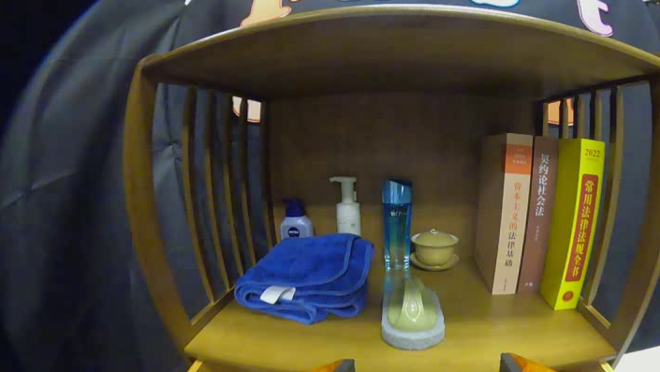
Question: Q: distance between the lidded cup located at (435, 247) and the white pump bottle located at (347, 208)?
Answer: 0.181 metres

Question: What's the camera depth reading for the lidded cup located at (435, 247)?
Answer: 0.487 metres

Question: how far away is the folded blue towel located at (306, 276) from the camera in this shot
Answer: 0.407 metres

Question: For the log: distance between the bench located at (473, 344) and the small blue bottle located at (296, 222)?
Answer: 0.405 metres

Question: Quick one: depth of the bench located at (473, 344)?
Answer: 0.279 metres

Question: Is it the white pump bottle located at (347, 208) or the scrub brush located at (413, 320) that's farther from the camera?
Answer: the white pump bottle

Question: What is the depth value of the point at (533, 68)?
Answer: 0.313 metres

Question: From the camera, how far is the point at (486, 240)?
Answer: 0.454 metres

